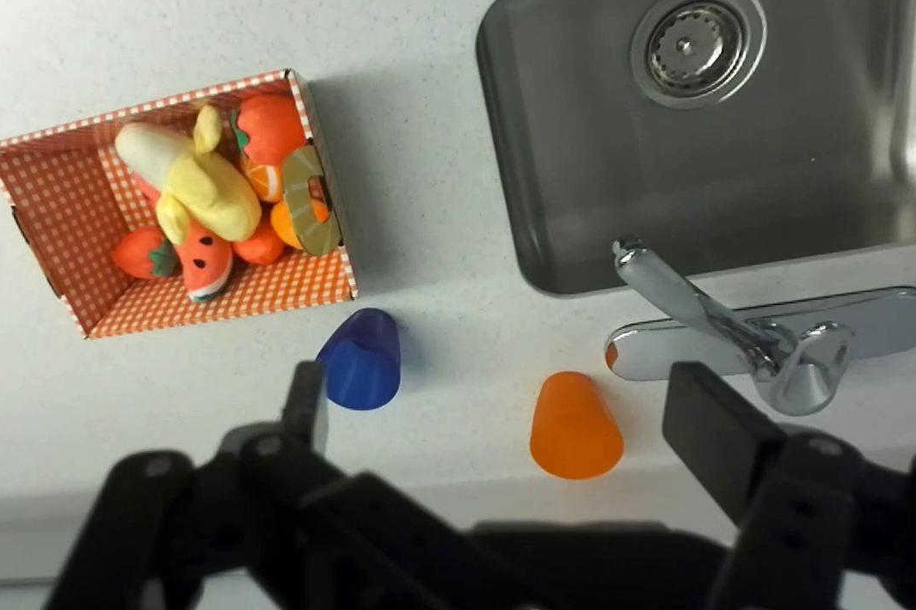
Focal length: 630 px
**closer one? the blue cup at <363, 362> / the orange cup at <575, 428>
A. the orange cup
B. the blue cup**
A

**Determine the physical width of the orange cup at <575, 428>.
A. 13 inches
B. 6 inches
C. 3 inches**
C

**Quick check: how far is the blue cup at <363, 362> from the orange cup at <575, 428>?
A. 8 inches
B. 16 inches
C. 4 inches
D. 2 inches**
A

